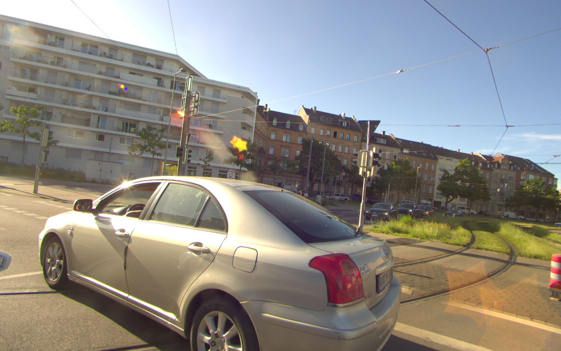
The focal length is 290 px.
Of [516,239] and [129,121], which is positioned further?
[129,121]

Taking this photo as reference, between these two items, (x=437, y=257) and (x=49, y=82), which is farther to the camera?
(x=49, y=82)

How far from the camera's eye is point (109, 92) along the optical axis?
47434 millimetres

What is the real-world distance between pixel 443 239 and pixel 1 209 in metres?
16.0

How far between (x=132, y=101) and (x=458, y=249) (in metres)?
51.2

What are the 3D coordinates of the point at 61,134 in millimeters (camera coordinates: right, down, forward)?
(-34767, -7422, 45540)

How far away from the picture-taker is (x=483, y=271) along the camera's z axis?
23.3 feet

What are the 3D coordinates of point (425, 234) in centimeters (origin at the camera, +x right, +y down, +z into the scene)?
(661, 224, 1327)

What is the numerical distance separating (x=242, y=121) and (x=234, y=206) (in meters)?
52.0

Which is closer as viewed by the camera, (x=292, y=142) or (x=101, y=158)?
(x=101, y=158)

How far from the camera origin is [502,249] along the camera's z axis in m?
11.3

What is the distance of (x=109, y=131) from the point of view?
155ft

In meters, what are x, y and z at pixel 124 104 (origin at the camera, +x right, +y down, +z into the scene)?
(-26.38, -12.67, 48.34)

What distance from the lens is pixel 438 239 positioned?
1259cm

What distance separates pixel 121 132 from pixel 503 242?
52523mm

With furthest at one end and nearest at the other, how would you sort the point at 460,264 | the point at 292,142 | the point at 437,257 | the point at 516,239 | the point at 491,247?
the point at 292,142 → the point at 516,239 → the point at 491,247 → the point at 437,257 → the point at 460,264

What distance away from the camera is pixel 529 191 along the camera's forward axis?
241 ft

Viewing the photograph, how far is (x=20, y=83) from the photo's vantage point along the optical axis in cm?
4342

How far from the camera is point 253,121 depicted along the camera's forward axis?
57148 mm

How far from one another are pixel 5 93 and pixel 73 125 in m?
9.94

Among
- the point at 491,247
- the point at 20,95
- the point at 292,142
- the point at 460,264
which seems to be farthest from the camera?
the point at 292,142

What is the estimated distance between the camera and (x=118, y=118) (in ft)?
155

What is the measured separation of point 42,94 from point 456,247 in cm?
5745
